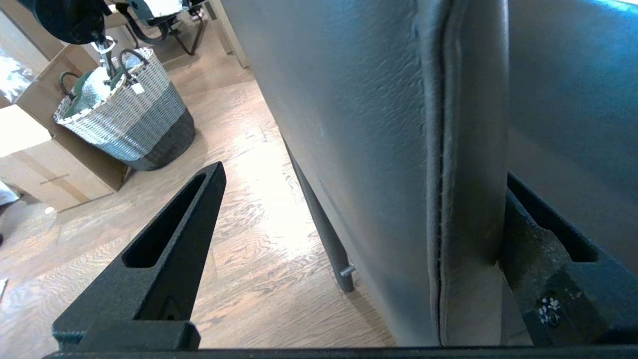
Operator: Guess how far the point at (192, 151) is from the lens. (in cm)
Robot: 140 centimetres
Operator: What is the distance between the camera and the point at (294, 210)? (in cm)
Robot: 102 centimetres
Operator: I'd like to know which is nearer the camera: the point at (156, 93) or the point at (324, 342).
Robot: the point at (324, 342)
